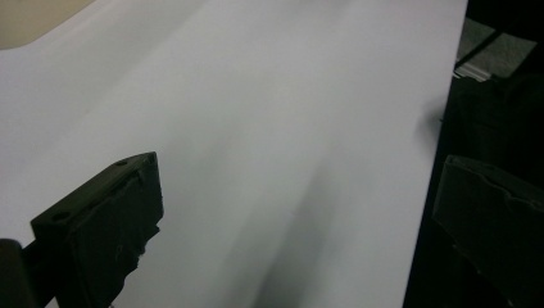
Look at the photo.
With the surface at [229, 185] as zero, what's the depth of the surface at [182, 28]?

Estimated 5.1 cm.

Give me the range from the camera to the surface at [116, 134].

Looks like 16.9 cm.

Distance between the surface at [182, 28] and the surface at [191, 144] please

Somewhere around 10.4 cm.

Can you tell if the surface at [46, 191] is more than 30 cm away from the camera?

No.

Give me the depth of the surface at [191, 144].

That's 17.4 cm.

